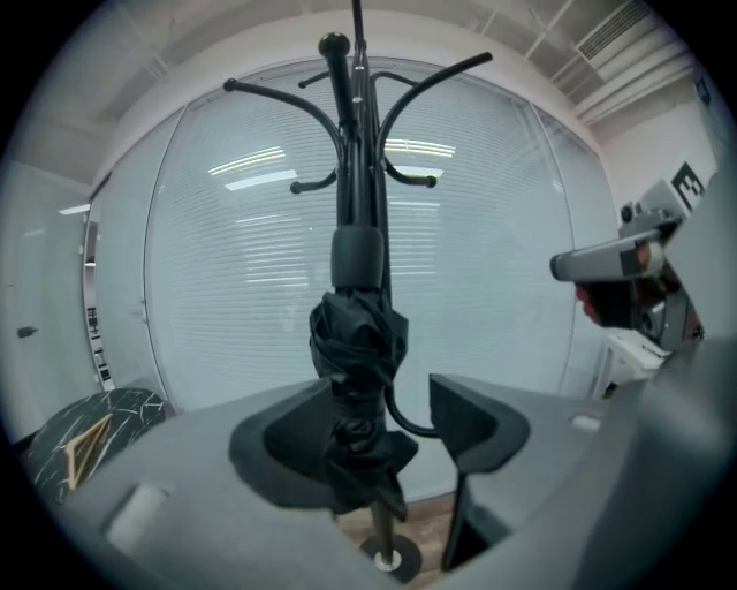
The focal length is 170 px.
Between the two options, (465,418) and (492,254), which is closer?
(465,418)

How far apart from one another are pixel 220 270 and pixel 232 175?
1.284 feet

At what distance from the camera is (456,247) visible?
58.1 cm

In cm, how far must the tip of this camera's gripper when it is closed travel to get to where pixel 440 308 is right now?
54.1

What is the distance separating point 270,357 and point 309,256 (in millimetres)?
399

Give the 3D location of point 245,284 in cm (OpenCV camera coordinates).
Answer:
(-45.0, -3.6, 54.6)

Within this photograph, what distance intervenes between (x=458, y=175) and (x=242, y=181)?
2.782ft

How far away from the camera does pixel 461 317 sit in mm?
604

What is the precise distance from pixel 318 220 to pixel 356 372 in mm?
559

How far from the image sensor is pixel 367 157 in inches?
5.49

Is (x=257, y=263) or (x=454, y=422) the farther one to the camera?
(x=257, y=263)

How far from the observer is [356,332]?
0.10m

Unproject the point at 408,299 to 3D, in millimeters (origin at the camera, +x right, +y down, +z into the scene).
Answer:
(128, 17, 588)

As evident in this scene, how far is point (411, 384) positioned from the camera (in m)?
0.61

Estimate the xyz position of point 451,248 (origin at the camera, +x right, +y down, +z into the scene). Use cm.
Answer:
(29.0, -16.4, 58.0)

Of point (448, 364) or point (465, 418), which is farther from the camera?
point (448, 364)

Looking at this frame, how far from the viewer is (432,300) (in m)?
0.59

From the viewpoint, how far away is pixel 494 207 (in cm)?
58.3

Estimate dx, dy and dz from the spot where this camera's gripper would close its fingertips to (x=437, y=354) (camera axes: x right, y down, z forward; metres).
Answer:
(0.239, 0.173, 0.498)

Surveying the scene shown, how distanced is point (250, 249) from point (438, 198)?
0.70 meters

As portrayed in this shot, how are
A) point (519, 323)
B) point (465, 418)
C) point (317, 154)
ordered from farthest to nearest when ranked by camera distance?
1. point (519, 323)
2. point (317, 154)
3. point (465, 418)

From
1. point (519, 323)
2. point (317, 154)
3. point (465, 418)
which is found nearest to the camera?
point (465, 418)

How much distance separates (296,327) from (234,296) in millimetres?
271

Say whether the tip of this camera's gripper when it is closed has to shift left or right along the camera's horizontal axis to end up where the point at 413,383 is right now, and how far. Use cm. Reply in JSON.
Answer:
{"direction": "right", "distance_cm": 15.6}

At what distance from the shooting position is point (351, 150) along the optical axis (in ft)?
0.45

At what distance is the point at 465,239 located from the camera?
1.906 feet

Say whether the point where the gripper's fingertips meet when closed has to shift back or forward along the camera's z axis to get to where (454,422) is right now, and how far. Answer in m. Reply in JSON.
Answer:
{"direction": "back", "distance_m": 0.046}
